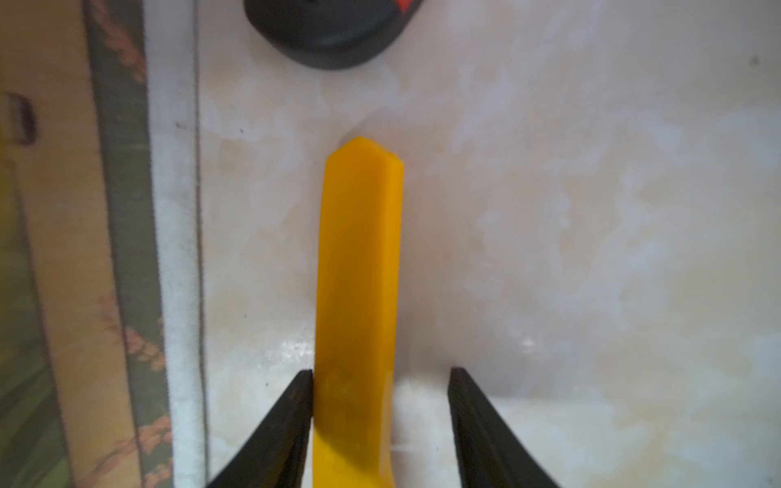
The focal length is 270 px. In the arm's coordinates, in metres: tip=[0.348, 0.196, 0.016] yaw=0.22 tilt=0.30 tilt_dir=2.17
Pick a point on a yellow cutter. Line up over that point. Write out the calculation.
Yellow cutter: at (364, 171)
Where the gripper would land: (383, 389)
Error right in the picture ≈ -0.005 m
Error up in the picture ≈ 0.069 m
Picture right, in the arm's axes = (cos(yaw), sin(yaw)) = (cos(0.22), sin(0.22)) = (0.976, 0.218)
Picture up, in the arm's axes = (-sin(yaw), cos(yaw)) = (-0.218, 0.976)
Move = error right × picture right + error up × picture up = -0.005 × (0.976, 0.218) + 0.069 × (-0.218, 0.976) = (-0.020, 0.066) m
Target = tip + move = (0.348, 0.196) + (-0.020, 0.066) = (0.328, 0.262) m
Length of the move = √((-0.020)² + 0.066²) = 0.069 m
Lined up before moving (within 0.02 m)? 0.069 ≥ 0.02, so no
